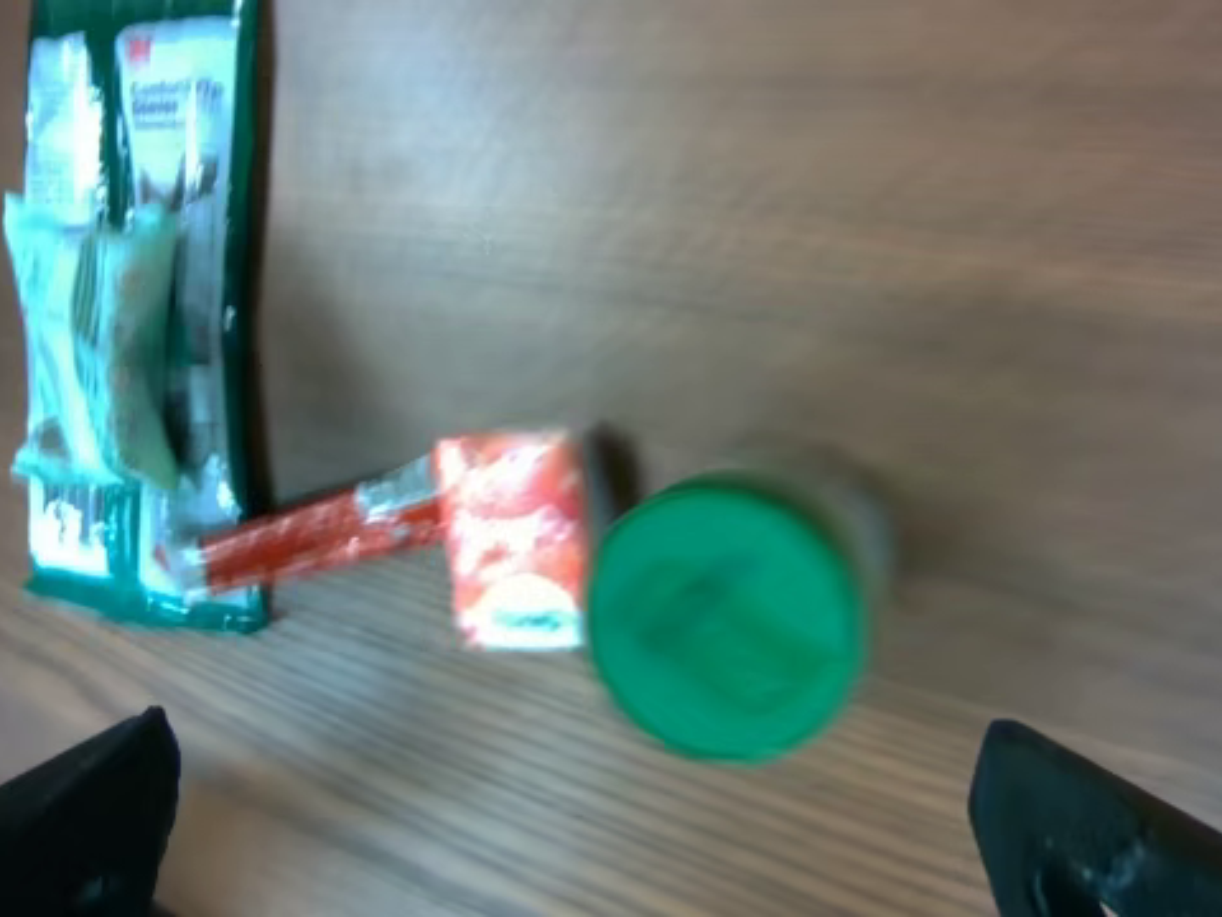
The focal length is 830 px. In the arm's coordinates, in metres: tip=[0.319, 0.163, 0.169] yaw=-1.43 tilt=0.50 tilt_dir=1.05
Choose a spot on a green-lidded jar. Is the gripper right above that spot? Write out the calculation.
Green-lidded jar: at (739, 589)
Going straight down, the gripper lands at: (748, 563)
Gap right in the picture ≈ -0.002 m
Gap up in the picture ≈ -0.006 m
Picture right, in the arm's axes = (cos(yaw), sin(yaw)) = (cos(-1.43), sin(-1.43)) = (0.140, -0.990)
Picture up, in the arm's axes = (-sin(yaw), cos(yaw)) = (0.990, 0.140)
Move = gap right · picture right + gap up · picture up = -0.002 · (0.140, -0.990) + (-0.006) · (0.990, 0.140) = (-0.006, 0.001) m
Target = tip + move = (0.319, 0.163) + (-0.006, 0.001) = (0.313, 0.164) m
Length of the move = √((-0.006)² + 0.001²) = 0.006 m
Lined up (within 0.02 m)? 0.006 < 0.02, so yes
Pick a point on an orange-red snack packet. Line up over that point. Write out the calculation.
Orange-red snack packet: at (512, 475)
Going straight down, the gripper lands at: (748, 563)
Gap right in the picture ≈ -0.089 m
Gap up in the picture ≈ 0.007 m
Picture right, in the arm's axes = (cos(yaw), sin(yaw)) = (cos(-1.43), sin(-1.43)) = (0.140, -0.990)
Picture up, in the arm's axes = (-sin(yaw), cos(yaw)) = (0.990, 0.140)
Move = gap right · picture right + gap up · picture up = -0.089 · (0.140, -0.990) + 0.007 · (0.990, 0.140) = (-0.006, 0.089) m
Target = tip + move = (0.319, 0.163) + (-0.006, 0.089) = (0.313, 0.252) m
Length of the move = √((-0.006)² + 0.089²) = 0.089 m
Already lined up (within 0.02 m)? 0.089 ≥ 0.02, so no
